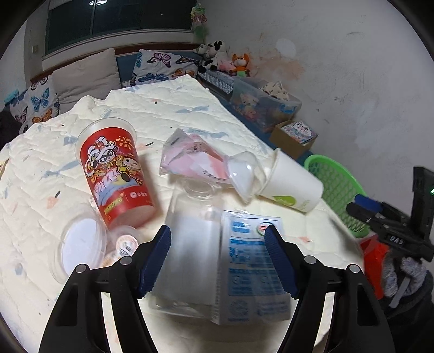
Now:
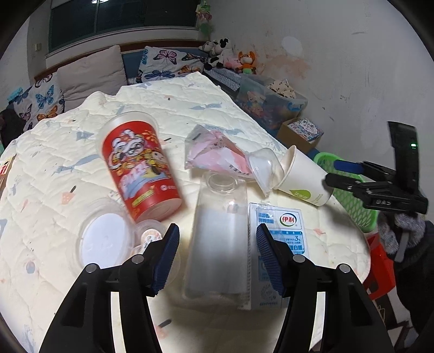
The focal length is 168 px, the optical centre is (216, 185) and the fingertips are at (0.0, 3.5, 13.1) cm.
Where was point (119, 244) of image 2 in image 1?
[94, 249]
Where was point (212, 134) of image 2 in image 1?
[190, 138]
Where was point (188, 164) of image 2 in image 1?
[162, 169]
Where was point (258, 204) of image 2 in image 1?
[233, 212]
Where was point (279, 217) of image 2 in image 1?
[256, 226]
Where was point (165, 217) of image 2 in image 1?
[140, 223]
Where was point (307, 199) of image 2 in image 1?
[292, 205]
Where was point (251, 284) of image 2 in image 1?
[219, 298]
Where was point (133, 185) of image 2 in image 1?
[104, 193]
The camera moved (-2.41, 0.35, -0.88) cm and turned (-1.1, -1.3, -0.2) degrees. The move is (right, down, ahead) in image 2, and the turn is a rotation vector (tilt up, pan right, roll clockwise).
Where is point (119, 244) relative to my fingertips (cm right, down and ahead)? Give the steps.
Same point in image 1: (94, 249)
Lens distortion: too large to triangulate
Depth ≈ 15.4 cm
Right of the camera ≈ -10.7 cm
Down from the camera ≈ 6.6 cm
Offset = (right, down, depth) - fingertips = (-10.7, 6.6, 15.4) - (0.0, 3.5, 13.1) = (-10.7, 3.1, 2.3) cm
Would closing now pinch that exact spot? no
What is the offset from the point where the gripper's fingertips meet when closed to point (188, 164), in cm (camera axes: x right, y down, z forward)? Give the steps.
Same point in image 1: (162, 169)
Lens distortion: small
Without the rotation = (162, 169) rotated by (1.1, 1.3, 0.2) degrees = (166, 166)
Shift in x = 166 - 188 = -22 px
Pixels from centre = 166 - 216 = -50 px
Depth = (focal length · move right - pixels from centre · move ahead) / shift = (168 · (-2.41) - (-50) · (-0.88)) / (-22) = (-404.88 - 44) / (-22) = -448.88 / (-22) = 20.4 cm
Right of the camera = (x - centre x) · depth / focal length = (188 - 216) · 20.4 / 168 = -3.4 cm
Down from the camera = (y - centre y) · depth / focal length = (164 - 185) · 20.4 / 168 = -2.5 cm
Offset = (right, down, depth) - fingertips = (-3.4, -2.5, 20.4) - (0.0, 3.5, 13.1) = (-3.4, -6.0, 7.3) cm
Would closing now pinch that exact spot? no
